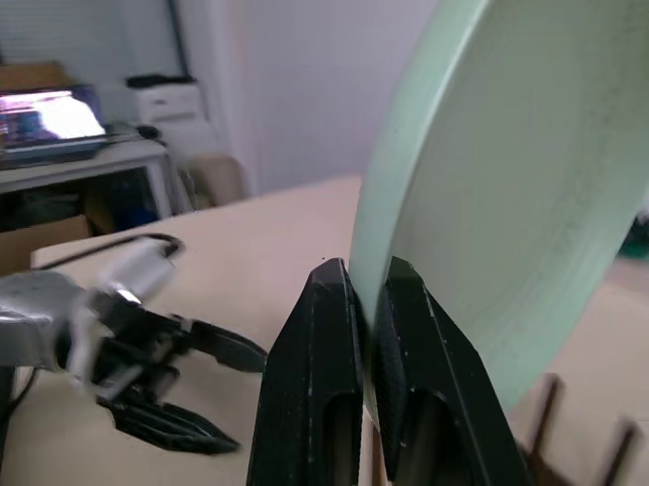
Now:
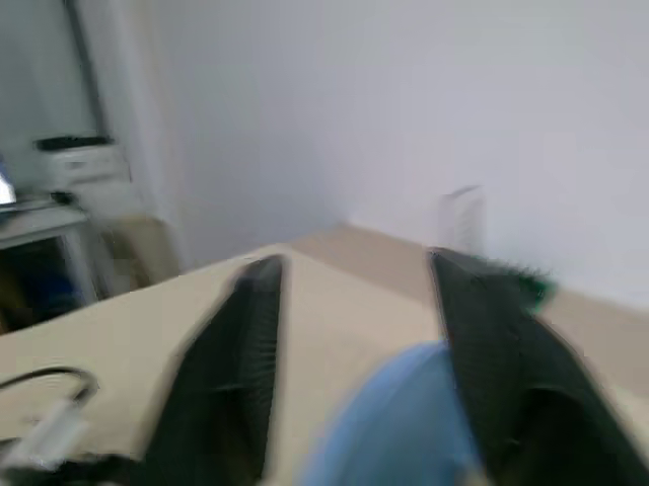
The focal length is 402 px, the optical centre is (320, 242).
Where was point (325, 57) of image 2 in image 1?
out of view
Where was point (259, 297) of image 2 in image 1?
on the gripper
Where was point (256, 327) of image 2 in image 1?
on the gripper
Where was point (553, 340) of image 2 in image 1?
on the gripper
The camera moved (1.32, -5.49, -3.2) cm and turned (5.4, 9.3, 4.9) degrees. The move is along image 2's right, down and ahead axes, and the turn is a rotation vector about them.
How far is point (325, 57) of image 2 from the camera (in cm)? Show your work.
In image 1: out of view, so can't triangulate
Depth ≈ 84.2 cm
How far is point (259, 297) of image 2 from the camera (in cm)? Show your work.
In image 1: it moves with the camera, so can't triangulate
Depth ≈ 7.5 cm
